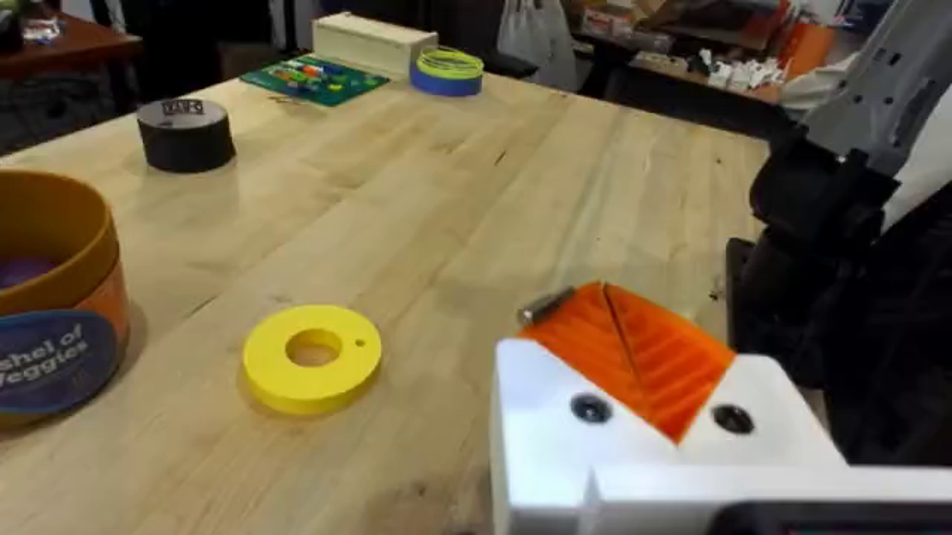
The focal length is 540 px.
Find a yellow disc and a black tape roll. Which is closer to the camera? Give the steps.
Yellow disc: pixel (299, 388), depth ≈ 33.4 cm
Black tape roll: pixel (183, 124), depth ≈ 54.6 cm
Comparison: 33.4 < 54.6
Closer: yellow disc
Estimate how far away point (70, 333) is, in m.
0.29
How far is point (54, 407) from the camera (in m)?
0.31
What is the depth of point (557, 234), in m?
0.56
